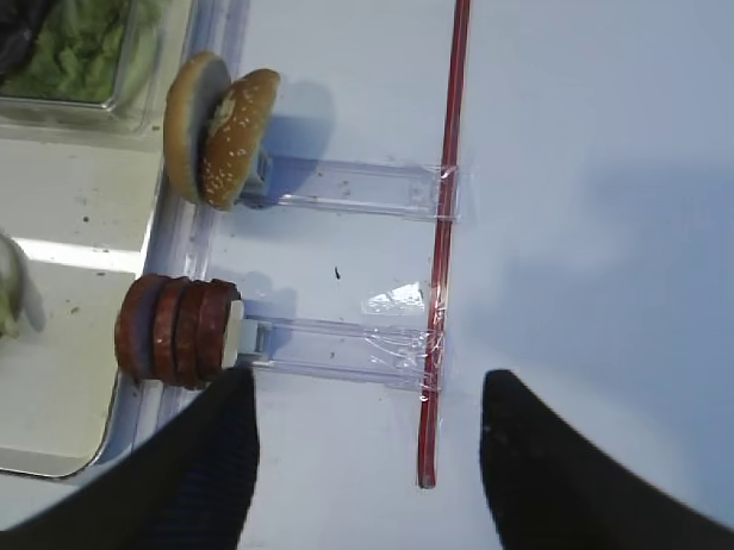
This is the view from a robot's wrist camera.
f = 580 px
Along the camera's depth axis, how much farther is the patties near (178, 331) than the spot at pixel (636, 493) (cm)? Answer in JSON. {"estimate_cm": 25.4}
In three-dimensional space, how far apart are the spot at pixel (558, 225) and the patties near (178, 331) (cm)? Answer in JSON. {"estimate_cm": 25.0}
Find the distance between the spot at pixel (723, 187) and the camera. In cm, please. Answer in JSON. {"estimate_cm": 38.6}
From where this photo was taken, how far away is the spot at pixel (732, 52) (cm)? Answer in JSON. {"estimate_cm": 40.3}
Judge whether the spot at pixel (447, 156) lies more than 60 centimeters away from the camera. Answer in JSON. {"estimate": false}
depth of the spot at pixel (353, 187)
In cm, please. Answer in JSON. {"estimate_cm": 40.3}
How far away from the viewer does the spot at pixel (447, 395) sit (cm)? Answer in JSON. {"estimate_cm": 37.3}
